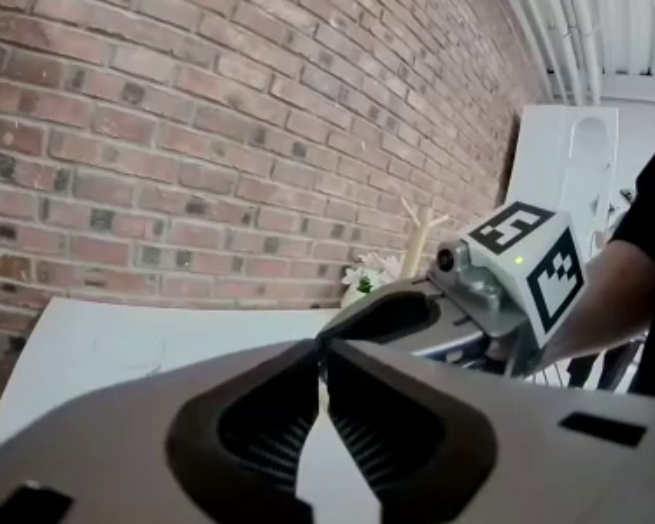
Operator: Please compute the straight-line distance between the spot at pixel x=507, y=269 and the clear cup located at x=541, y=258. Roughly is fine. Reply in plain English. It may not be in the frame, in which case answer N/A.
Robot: N/A
